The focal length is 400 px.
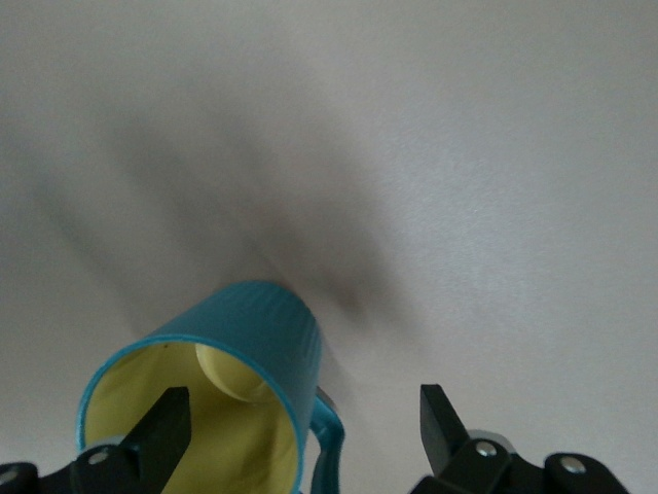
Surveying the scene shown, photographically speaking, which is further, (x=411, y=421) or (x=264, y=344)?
(x=411, y=421)

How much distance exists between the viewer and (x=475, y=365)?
0.218 m

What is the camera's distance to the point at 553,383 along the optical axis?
216mm

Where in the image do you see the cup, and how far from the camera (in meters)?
(261, 327), 0.163 meters

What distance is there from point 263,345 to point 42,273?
0.163m

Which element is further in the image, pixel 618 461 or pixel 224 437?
pixel 618 461

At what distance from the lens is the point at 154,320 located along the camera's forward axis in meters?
0.227

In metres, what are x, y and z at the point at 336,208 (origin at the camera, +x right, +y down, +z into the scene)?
(0.003, -0.021, 0.212)

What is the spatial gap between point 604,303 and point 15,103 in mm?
335

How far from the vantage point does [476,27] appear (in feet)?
0.640

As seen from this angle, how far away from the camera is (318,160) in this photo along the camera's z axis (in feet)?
0.686

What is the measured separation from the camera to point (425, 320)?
21.6 centimetres

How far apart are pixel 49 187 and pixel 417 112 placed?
0.676ft

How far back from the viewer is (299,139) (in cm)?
20.8

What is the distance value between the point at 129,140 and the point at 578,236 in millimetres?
244

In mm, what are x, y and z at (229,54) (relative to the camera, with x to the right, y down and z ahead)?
(-53, -101, 205)

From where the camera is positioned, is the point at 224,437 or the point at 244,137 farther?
the point at 244,137

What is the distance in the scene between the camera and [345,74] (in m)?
0.202
